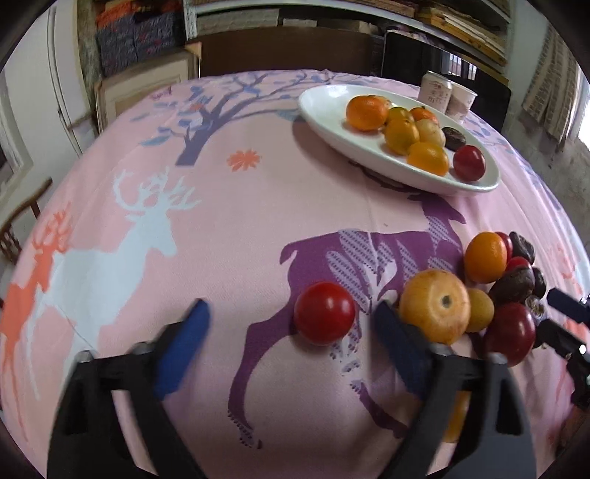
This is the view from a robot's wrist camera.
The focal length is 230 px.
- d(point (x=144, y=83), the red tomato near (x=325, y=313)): 1279 millimeters
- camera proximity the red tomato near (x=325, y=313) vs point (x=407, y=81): the red tomato near (x=325, y=313)
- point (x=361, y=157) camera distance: 162 millimeters
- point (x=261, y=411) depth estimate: 86 millimeters
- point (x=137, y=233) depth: 143 millimeters
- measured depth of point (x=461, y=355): 98 millimeters
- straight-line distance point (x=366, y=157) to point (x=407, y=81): 1094 millimeters
